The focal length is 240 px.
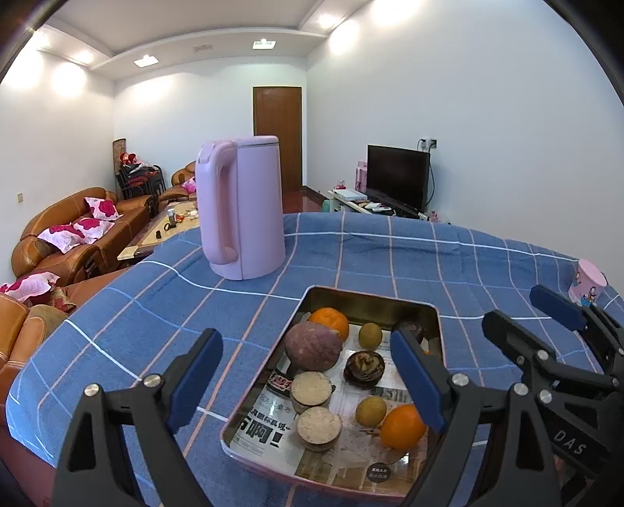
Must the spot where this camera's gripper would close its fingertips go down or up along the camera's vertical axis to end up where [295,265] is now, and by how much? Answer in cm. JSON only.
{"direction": "up", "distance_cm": 3.6}

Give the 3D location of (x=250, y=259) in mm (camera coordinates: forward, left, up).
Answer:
(360, 84, 10)

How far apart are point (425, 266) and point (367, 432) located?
30.8 centimetres

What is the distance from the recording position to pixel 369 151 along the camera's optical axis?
192.9cm

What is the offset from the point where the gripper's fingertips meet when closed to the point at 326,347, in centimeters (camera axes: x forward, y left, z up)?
(5.4, -1.7, -3.0)

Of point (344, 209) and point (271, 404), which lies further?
point (344, 209)

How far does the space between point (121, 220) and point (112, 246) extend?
0.659 m

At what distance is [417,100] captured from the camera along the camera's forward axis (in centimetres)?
138.2

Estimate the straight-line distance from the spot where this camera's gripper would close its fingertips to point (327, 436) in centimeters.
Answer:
8.4

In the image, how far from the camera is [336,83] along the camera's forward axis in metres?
2.472

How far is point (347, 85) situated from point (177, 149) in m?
2.894

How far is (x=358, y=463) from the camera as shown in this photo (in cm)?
13.4

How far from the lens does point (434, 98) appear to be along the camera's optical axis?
1.229 m

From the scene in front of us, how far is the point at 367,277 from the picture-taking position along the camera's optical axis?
36.9 cm

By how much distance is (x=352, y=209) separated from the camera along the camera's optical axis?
2070 mm

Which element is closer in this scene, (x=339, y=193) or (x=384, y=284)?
(x=384, y=284)

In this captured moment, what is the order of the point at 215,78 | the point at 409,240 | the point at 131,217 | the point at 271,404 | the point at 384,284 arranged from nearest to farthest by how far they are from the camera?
the point at 271,404 → the point at 384,284 → the point at 409,240 → the point at 131,217 → the point at 215,78

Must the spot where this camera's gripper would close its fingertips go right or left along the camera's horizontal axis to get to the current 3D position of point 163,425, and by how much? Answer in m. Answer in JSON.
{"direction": "left", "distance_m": 0.040}

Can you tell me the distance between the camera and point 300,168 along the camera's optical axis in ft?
13.738

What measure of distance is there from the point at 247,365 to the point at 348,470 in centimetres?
14.1

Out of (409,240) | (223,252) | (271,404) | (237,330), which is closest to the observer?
(271,404)

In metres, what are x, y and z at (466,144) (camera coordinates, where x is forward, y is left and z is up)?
(1.123, -1.035, 0.782)

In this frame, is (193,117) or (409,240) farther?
(193,117)

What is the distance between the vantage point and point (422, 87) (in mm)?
1275

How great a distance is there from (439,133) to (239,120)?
336.1 cm

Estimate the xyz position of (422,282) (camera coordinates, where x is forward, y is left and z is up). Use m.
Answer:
(0.355, -0.191, -0.025)

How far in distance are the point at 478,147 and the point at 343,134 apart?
1.956 metres
